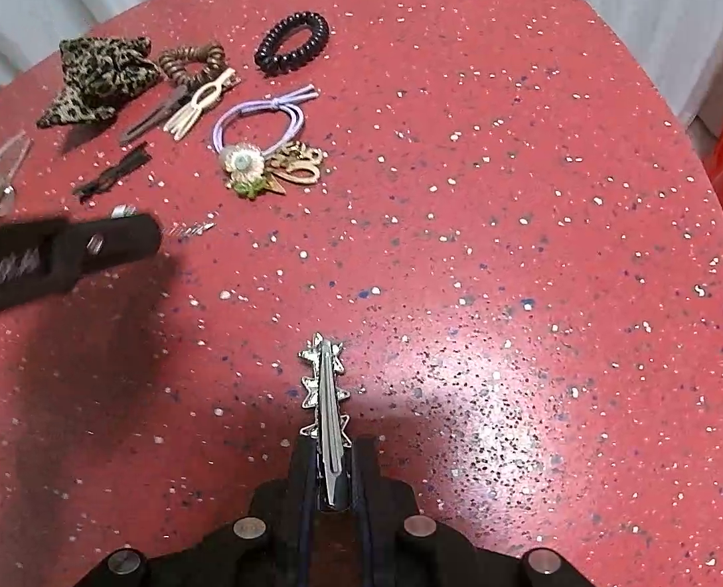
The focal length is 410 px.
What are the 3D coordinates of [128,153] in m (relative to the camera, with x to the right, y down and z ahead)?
(-0.139, -0.091, 0.211)

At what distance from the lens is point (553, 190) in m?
0.165

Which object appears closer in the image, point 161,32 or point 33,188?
point 33,188

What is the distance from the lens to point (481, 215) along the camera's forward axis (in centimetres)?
16.3

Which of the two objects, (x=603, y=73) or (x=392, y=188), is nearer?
(x=392, y=188)

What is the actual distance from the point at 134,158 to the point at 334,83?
0.123 m

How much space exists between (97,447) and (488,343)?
0.568ft

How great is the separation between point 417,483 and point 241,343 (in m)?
0.086

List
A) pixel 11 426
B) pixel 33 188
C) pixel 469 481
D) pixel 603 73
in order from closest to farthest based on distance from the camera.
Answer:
pixel 469 481
pixel 11 426
pixel 603 73
pixel 33 188

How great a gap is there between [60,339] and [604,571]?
0.891ft

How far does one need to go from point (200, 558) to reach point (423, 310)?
115 mm

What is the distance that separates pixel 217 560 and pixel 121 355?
0.446 feet

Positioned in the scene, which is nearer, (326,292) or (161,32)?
(326,292)

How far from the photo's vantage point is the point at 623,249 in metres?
0.152

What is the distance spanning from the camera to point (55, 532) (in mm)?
133

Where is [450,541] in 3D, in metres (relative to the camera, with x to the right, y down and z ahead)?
(0.018, 0.045, 0.065)

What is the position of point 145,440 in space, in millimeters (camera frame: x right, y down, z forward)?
(-90, 60, 146)

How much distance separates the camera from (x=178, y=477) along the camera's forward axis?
0.454 ft

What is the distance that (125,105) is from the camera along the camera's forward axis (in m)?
0.237

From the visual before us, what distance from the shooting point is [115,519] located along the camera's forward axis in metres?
0.134

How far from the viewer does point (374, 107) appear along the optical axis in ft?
0.636

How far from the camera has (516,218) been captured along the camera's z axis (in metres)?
0.161

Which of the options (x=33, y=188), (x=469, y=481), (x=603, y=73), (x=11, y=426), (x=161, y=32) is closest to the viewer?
(x=469, y=481)
